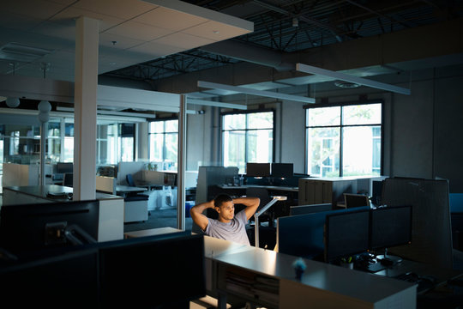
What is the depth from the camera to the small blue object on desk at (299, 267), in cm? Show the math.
Edge pixels: (296, 259), (301, 279)
Physical size parallel to the image plane: about 10.4 cm
Apparent size = sqrt((301 - 296)^2 + (279 - 259)^2) = 21 px
Focal length: about 400 px
Distance from the camera = focal length * physical size / apparent size = 400 * 10.4 / 21 = 198.1 cm
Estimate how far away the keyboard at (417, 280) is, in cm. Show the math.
Edge pixels: (393, 276), (433, 287)
Physical size parallel to the image plane: about 28.9 cm
Apparent size = sqrt((433 - 393)^2 + (287 - 276)^2) = 41 px
Distance from the camera = focal length * physical size / apparent size = 400 * 28.9 / 41 = 282.0 cm
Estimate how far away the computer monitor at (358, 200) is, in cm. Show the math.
Edge pixels: (344, 201), (369, 199)
Physical size parallel to the image plane: about 36.6 cm
Apparent size = sqrt((369 - 344)^2 + (201 - 199)^2) = 25 px
Distance from the camera = focal length * physical size / apparent size = 400 * 36.6 / 25 = 585.6 cm
